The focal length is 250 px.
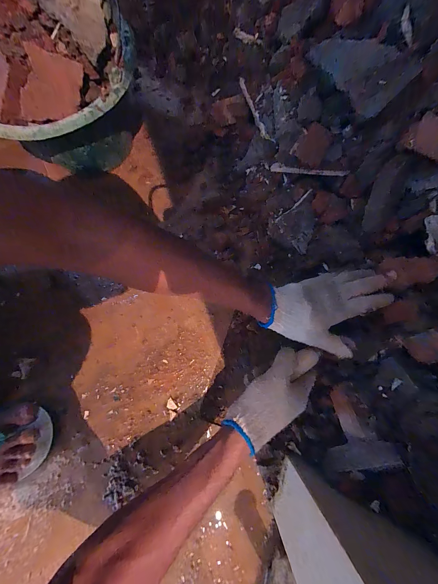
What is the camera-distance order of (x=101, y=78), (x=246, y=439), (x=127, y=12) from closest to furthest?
(x=246, y=439)
(x=101, y=78)
(x=127, y=12)

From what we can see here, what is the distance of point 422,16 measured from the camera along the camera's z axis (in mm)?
278

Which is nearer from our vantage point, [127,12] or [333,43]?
[333,43]

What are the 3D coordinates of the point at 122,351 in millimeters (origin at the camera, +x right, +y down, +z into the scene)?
(-175, 108, 448)

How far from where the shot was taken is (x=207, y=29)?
1.611 ft

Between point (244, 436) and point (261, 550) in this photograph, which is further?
point (261, 550)

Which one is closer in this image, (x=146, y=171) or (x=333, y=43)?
(x=333, y=43)

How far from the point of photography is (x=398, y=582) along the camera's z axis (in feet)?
0.80

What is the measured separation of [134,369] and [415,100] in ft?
1.85

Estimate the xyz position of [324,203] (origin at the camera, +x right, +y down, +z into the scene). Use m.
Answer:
(0.166, -0.140, 0.391)

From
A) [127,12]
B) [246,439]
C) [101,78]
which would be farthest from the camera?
[127,12]

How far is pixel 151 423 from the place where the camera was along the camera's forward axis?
42.7 cm

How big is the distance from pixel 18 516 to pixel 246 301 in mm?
506

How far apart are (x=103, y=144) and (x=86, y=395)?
1.407ft

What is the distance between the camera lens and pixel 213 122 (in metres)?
0.49

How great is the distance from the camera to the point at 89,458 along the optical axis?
415 millimetres

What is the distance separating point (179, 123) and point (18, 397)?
61.3 centimetres

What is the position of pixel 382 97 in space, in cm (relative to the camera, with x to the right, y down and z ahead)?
(21.2, -25.3, 32.2)

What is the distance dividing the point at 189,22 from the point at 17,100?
15.80 inches

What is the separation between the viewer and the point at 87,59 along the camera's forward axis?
1.087ft

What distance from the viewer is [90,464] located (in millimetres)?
414

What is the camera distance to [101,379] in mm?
436

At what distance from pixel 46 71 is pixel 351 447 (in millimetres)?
661
